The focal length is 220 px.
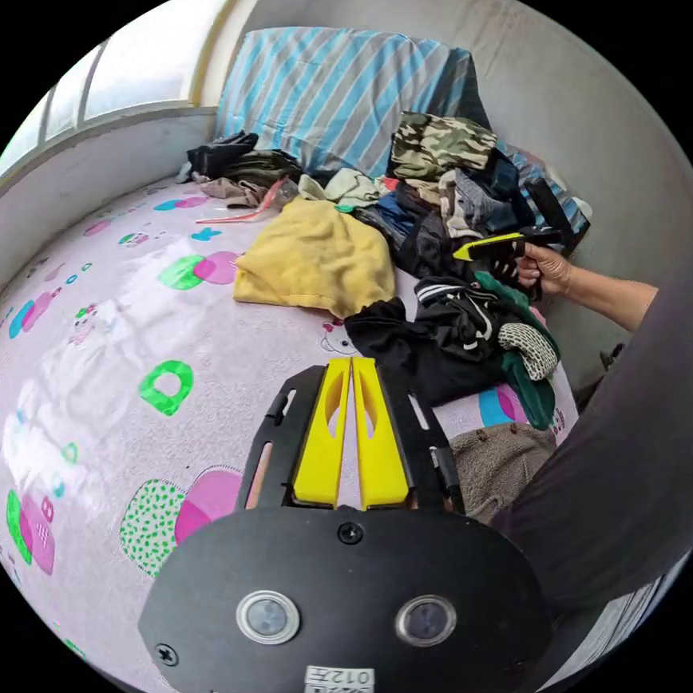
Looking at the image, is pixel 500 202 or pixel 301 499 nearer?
pixel 301 499

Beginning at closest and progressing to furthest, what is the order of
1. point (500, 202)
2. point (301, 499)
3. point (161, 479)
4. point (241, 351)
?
point (301, 499), point (161, 479), point (241, 351), point (500, 202)

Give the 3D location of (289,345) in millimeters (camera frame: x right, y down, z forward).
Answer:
(-99, -3, 385)

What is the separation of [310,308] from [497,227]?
76.0 cm

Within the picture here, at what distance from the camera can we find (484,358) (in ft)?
1.469

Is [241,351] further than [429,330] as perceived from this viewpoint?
No

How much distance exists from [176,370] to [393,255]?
66.1cm

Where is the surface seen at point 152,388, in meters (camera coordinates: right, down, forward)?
(-0.292, 0.057, 0.259)

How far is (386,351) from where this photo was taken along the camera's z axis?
1.336ft

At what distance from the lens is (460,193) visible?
67.2cm

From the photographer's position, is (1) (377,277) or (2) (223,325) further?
(1) (377,277)

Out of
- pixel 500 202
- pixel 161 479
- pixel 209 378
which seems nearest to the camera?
pixel 161 479

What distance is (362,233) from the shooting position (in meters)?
0.618

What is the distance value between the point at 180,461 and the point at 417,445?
0.974 feet

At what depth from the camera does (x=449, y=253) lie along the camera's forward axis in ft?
2.259

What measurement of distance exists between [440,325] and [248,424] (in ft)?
1.346

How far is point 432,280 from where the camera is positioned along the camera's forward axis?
21.98 inches

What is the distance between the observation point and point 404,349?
41.0 cm

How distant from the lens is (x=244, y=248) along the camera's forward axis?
0.547 m

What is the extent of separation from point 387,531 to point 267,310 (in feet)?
1.404

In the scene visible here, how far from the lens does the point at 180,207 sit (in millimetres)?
663

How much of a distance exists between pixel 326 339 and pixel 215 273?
30.6 centimetres

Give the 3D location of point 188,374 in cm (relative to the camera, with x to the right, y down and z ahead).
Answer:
(-24.2, 3.8, 29.4)
